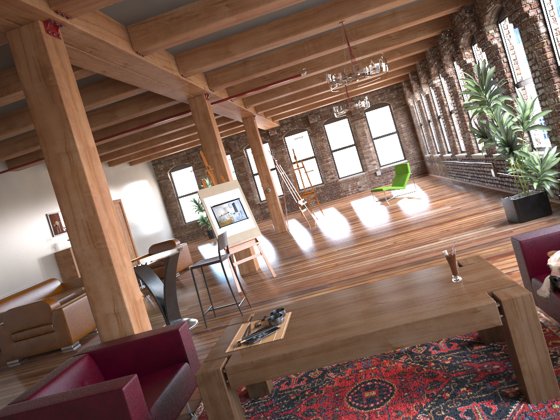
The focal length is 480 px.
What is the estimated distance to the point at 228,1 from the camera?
4934 millimetres

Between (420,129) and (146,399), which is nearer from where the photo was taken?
(146,399)

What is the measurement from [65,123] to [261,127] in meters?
12.2

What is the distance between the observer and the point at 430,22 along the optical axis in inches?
350

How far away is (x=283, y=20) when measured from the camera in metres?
6.32

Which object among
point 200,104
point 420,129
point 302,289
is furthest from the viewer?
point 420,129

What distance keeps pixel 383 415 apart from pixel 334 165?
14.7 m

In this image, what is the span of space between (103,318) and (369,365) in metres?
2.04

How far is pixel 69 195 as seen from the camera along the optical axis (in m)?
3.72

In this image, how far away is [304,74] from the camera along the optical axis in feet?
28.2

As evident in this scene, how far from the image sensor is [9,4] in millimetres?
3308

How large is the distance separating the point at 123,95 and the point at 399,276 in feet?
16.4

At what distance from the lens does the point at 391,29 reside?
7626 millimetres

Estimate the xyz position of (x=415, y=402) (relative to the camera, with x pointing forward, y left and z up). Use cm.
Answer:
(267, -75, -119)

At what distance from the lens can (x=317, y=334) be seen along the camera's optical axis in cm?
261

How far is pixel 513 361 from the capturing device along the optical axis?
2.44m

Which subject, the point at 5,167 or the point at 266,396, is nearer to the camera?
the point at 266,396

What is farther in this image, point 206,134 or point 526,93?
point 206,134

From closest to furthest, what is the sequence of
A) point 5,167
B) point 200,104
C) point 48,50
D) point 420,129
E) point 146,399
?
point 146,399 → point 48,50 → point 200,104 → point 5,167 → point 420,129

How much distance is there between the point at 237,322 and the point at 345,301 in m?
0.78

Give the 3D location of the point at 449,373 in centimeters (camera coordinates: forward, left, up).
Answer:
(287, -100, -110)

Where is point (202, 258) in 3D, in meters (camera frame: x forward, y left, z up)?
(12.07, 1.94, -1.76)

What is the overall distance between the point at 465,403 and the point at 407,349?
0.86 meters
